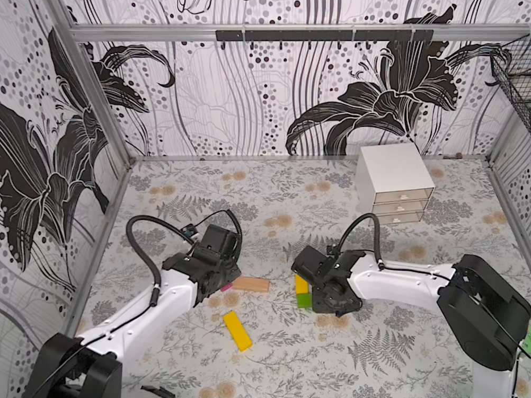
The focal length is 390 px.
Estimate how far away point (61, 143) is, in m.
0.944
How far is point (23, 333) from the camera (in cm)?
81.7
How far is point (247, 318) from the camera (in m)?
0.910
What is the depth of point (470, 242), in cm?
104.0
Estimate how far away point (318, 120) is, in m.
1.179
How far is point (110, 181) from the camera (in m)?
1.207
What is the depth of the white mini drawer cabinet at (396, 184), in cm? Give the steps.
Endpoints: (394, 145), (398, 224)
True span ≈ 21.5 cm
Span in pixels = √((398 − 394)² + (224 − 145)²) = 79 px
Depth = focal length × true span ÷ span in pixels = 390 × 21.5 ÷ 79 = 106.1 cm
